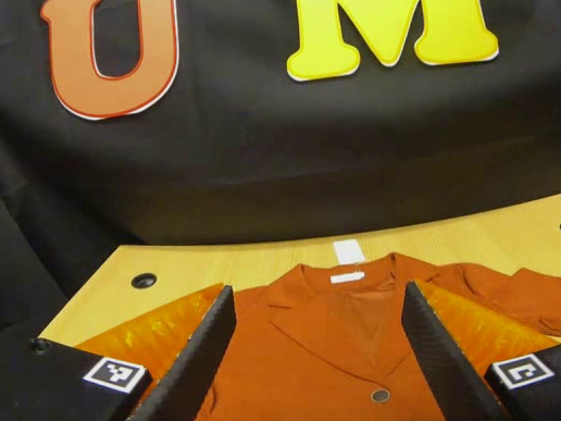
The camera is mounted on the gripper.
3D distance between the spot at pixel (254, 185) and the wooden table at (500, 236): 45.2 cm
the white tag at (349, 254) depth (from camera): 61.1 cm
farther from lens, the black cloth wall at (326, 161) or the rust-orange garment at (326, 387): the black cloth wall
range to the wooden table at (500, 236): 53.9 cm
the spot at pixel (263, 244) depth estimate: 69.0 cm
